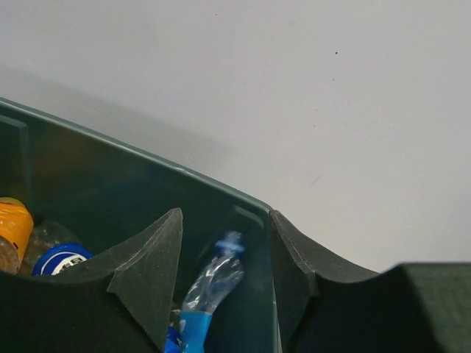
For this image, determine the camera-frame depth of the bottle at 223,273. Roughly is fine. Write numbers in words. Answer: two hundred ninety-five millimetres
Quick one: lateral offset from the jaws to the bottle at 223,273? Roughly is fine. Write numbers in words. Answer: left: eight millimetres
